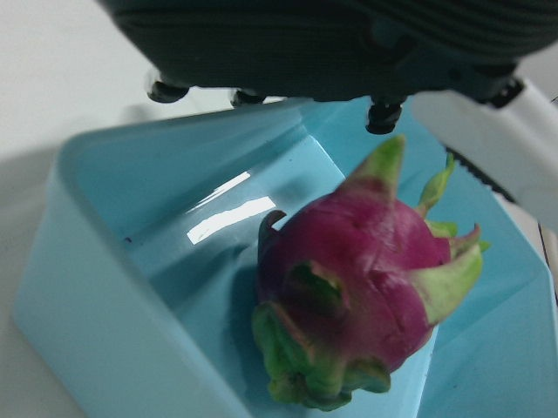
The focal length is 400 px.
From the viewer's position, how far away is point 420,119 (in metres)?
0.130

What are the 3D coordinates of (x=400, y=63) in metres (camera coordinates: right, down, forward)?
(0.028, -0.033, 0.093)

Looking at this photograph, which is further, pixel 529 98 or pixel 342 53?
pixel 529 98

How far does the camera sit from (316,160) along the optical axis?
336 millimetres

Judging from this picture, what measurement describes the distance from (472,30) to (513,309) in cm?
27.9

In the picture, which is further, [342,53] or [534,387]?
[534,387]

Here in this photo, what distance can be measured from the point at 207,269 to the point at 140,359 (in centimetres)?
11.8

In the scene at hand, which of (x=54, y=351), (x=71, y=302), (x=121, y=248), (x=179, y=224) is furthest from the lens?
(x=179, y=224)

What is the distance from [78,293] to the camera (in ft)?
0.347

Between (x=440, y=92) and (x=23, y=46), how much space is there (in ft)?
0.736

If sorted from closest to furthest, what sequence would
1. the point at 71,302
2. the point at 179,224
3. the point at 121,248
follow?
the point at 121,248
the point at 71,302
the point at 179,224

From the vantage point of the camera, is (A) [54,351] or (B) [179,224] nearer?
(A) [54,351]

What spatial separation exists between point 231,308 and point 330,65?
15.3 centimetres

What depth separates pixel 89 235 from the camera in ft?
0.296

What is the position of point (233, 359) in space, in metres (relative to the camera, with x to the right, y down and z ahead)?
(-0.024, 0.077, 0.204)

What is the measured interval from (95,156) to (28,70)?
147 millimetres

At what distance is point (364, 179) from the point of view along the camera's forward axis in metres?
0.184

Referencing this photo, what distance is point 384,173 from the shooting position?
0.187m

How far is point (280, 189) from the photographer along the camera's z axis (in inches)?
11.32

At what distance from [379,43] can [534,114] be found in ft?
0.202

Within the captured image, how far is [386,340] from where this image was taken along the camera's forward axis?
6.73 inches

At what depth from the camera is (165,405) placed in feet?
0.336

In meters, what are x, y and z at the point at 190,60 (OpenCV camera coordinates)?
(-0.022, -0.035, 0.097)
